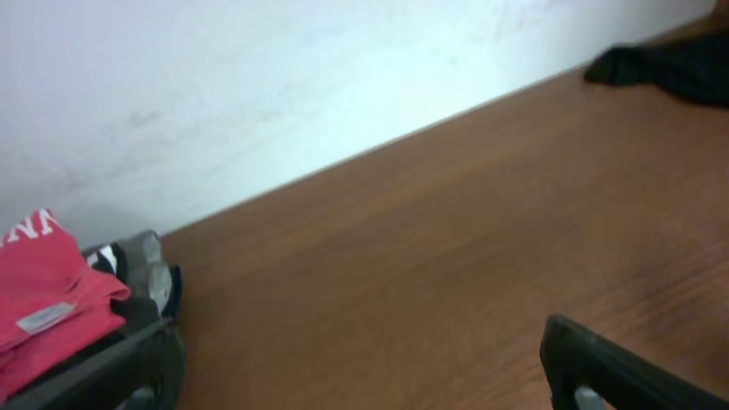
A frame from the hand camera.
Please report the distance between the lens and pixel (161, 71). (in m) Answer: 0.438 metres
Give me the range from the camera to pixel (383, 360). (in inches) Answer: 13.6 inches
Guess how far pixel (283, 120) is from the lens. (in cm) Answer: 53.2 centimetres
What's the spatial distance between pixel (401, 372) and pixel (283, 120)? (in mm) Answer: 371 millimetres
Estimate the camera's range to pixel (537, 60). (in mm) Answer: 659 millimetres
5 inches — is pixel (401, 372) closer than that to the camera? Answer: No
